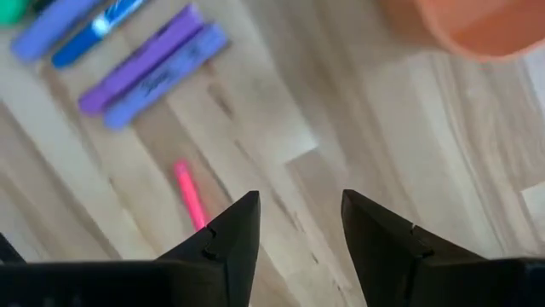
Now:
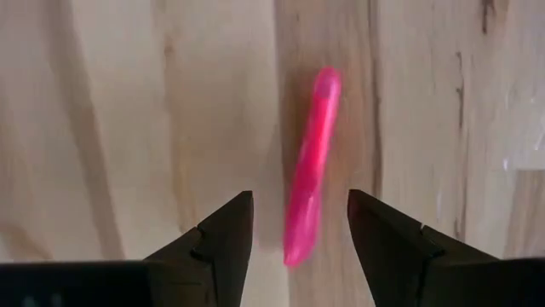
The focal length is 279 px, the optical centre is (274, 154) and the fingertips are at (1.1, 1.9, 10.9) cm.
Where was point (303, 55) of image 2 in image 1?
[165, 157]
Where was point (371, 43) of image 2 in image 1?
[189, 139]
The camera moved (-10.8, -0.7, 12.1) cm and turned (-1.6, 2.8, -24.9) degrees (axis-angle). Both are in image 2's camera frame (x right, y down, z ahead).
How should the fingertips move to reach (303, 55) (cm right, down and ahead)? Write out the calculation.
In image 1: (165, 157)
Lens distortion: small
With the camera's turn undone = (165, 157) rotated by (1.6, -2.8, 24.9) degrees = (160, 99)
Parallax in x = 160 - 303 = -143 px
Pixels from centre = 160 - 274 = -114 px
Depth = (focal length * move right - pixels from centre * move ahead) / parallax = (279 * (-10.8) - (-114) * 12.1) / (-143) = (-3013.2 - (-1379.4)) / (-143) = -1633.8 / (-143) = 11.4 cm
Right of the camera = (x - centre x) * depth / focal length = (303 - 274) * 11.4 / 279 = 1.2 cm
Down from the camera = (y - centre y) * depth / focal length = (55 - 154) * 11.4 / 279 = -4.0 cm
From the fingertips = (right, down, depth) - fingertips = (1.2, -4.0, 11.4) - (1.1, 1.9, 10.9) = (0.1, -5.9, 0.5) cm
Would closing now pinch that exact spot? no
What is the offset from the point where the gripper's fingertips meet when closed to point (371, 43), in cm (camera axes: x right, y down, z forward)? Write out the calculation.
In image 1: (189, 139)
Lens distortion: small
With the camera's turn undone = (189, 139) rotated by (1.6, -2.8, 24.9) degrees = (190, 93)
Parallax in x = 190 - 371 = -181 px
Pixels from centre = 190 - 274 = -84 px
Depth = (focal length * move right - pixels from centre * move ahead) / parallax = (279 * (-10.8) - (-84) * 12.1) / (-181) = (-3013.2 - (-1016.4)) / (-181) = -1996.8 / (-181) = 11.0 cm
Right of the camera = (x - centre x) * depth / focal length = (371 - 274) * 11.0 / 279 = 3.8 cm
Down from the camera = (y - centre y) * depth / focal length = (43 - 154) * 11.0 / 279 = -4.4 cm
From the fingertips = (right, down, depth) - fingertips = (3.8, -4.4, 11.0) - (1.1, 1.9, 10.9) = (2.7, -6.3, 0.1) cm
Would closing now pinch that exact spot? no
